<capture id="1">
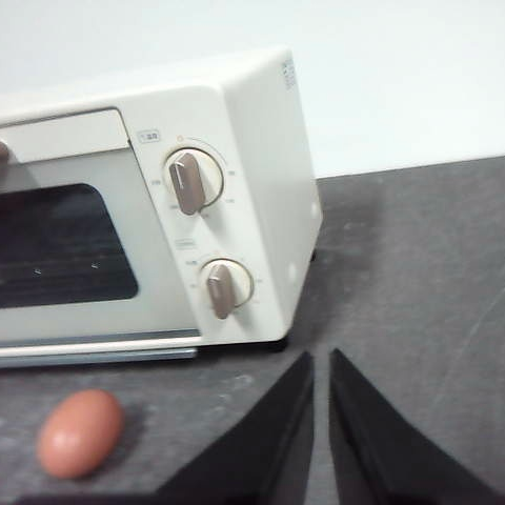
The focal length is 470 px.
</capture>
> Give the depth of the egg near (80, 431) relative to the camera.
about 285 mm
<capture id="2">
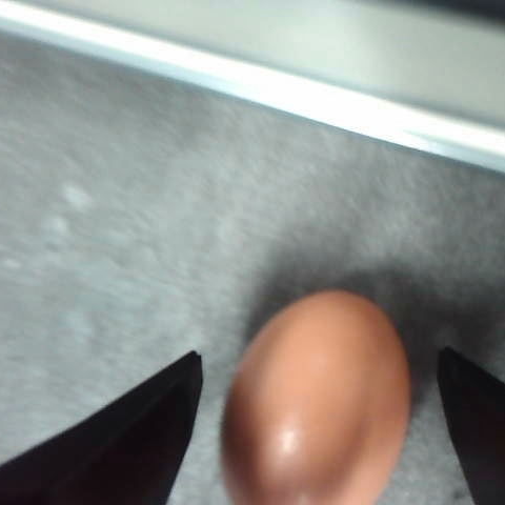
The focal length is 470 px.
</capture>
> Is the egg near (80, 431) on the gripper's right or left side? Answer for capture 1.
left
